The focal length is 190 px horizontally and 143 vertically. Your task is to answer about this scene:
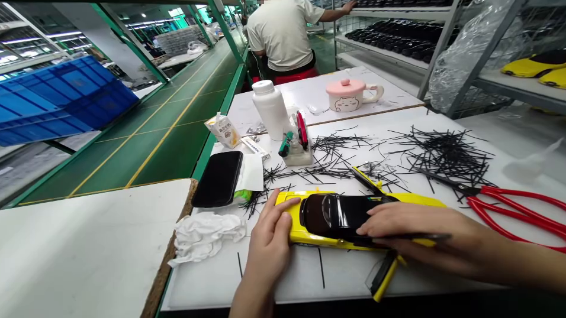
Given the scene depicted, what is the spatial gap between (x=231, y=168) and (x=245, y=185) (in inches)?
2.68

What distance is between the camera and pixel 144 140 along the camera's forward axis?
2.380 feet

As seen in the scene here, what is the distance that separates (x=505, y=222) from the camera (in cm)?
25.0

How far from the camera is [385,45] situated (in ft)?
4.227

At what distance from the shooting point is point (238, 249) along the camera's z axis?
29.8cm

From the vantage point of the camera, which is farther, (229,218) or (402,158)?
(402,158)

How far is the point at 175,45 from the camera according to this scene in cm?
242.1

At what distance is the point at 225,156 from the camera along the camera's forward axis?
43.5 cm

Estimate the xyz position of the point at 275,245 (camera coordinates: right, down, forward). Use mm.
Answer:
(-9, 136, 228)

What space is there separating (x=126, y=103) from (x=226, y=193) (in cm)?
118.8

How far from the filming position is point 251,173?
14.94 inches

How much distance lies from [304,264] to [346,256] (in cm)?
5.8

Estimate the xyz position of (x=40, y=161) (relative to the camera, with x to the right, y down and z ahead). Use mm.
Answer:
(-2371, 35, 1788)

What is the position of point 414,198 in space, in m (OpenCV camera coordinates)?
(0.185, 0.073, 0.272)

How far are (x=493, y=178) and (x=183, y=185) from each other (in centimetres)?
57.7

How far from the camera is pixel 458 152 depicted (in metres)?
0.355

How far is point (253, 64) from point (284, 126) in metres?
1.705

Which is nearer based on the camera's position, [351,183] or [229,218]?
[229,218]

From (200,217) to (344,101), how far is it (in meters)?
0.507

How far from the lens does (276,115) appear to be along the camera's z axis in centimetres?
42.8
